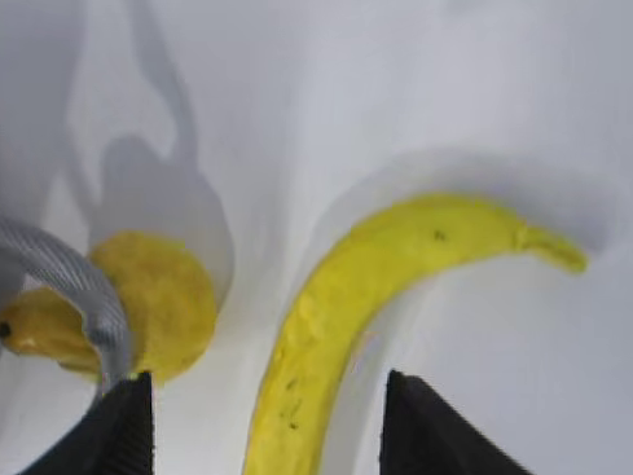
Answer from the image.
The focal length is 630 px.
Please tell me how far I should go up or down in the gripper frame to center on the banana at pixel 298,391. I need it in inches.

It's 3.3 in down.

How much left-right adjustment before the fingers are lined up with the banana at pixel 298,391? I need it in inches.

Close to 0.7 in to the right.

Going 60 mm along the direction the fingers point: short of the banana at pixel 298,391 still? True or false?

true

